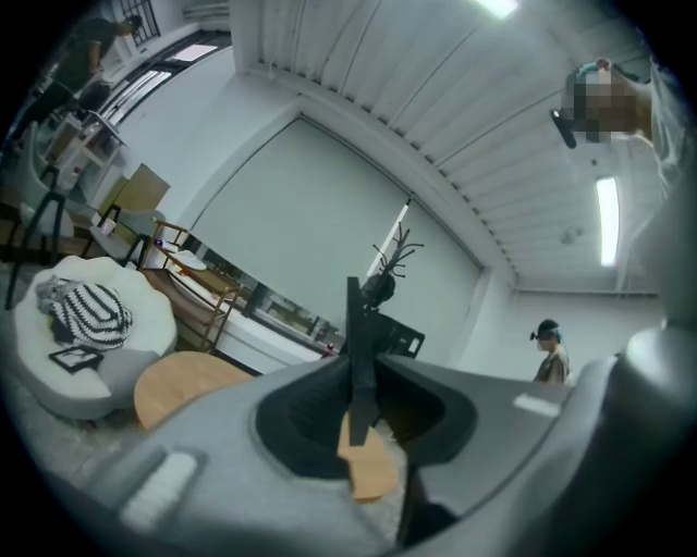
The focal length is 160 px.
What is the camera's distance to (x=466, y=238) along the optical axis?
82.97 inches

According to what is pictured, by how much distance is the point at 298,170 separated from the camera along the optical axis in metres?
1.47

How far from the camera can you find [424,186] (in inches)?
69.86

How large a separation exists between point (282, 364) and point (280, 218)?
131.1 centimetres

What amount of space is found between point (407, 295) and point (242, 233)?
1.83 metres

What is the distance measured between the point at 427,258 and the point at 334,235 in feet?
3.87

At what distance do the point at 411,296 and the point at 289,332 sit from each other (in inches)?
54.75

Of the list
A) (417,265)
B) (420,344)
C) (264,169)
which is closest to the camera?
(420,344)

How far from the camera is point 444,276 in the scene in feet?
6.75

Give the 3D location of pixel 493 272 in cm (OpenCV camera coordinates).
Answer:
(225.1, -4.1, 221.8)

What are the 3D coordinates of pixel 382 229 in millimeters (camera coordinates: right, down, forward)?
(298, -511, 1761)

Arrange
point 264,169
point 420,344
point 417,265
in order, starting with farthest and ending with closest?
point 417,265
point 264,169
point 420,344

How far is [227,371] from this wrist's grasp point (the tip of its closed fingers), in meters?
0.80

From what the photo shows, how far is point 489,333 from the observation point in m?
2.17

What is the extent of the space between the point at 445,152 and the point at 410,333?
1.94 m

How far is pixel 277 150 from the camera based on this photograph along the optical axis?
1.38m

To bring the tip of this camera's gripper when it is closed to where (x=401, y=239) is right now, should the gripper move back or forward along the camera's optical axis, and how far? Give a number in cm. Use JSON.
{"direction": "forward", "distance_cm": 117.1}

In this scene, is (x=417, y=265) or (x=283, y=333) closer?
(x=283, y=333)

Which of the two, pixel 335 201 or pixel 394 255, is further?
pixel 335 201

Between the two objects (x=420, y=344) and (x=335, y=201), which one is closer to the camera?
(x=420, y=344)

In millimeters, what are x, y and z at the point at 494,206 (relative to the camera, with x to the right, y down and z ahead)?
(1789, -890, 1645)

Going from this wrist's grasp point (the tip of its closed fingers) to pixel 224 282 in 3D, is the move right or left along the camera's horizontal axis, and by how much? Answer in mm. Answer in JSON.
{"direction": "left", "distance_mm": 881}

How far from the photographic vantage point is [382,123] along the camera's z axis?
4.822 feet

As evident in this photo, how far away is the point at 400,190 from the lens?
6.114ft

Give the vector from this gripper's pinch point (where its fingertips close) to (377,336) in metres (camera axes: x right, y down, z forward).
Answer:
(0.144, 0.384, 1.003)

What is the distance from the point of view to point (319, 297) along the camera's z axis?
152.2 cm

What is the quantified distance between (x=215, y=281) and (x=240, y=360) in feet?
2.36
